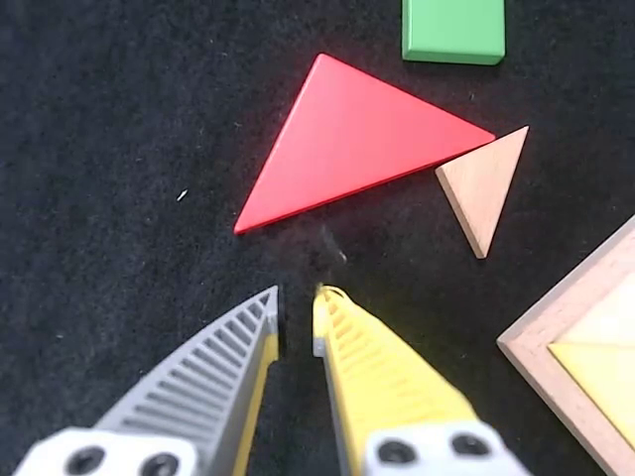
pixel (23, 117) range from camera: 154 mm
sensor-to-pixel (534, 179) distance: 160 mm
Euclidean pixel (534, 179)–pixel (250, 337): 116 mm
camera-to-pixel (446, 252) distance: 156 mm
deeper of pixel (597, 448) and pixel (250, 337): Pixel (597, 448)
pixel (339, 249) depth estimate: 154 mm
